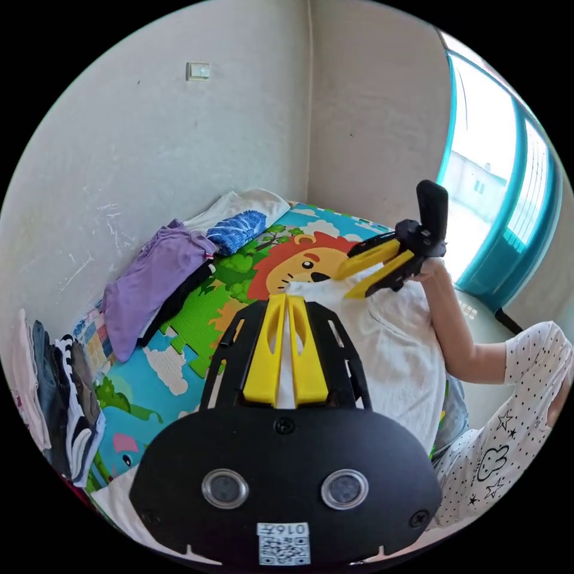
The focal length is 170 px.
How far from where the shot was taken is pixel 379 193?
1096 millimetres

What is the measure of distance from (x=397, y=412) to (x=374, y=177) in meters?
1.452

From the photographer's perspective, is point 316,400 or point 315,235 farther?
point 315,235

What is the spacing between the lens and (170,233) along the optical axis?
434mm

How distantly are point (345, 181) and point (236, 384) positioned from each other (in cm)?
155.0

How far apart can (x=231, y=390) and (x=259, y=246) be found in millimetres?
517

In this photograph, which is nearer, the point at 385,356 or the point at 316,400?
the point at 316,400

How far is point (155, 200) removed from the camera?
17.78 inches

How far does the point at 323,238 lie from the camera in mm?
556

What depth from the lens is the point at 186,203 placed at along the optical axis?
0.574m

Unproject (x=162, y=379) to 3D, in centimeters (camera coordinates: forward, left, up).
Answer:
(26.8, 26.4, -18.4)

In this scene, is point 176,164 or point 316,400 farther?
point 176,164

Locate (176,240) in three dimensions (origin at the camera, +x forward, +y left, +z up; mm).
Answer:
(413, 326, 150)

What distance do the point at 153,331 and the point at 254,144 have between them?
958 millimetres

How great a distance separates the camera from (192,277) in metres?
0.398

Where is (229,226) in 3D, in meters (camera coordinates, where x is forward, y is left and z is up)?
(0.502, 0.189, 0.213)

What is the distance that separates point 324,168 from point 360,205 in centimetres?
44.7

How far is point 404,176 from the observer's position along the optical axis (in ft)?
2.939

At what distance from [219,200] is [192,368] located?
0.703m

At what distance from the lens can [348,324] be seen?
313mm

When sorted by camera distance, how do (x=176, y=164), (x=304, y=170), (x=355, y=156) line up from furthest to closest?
(x=304, y=170) > (x=355, y=156) > (x=176, y=164)

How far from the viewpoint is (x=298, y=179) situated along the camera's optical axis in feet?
3.837

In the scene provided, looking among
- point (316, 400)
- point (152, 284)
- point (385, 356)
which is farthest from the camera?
point (152, 284)
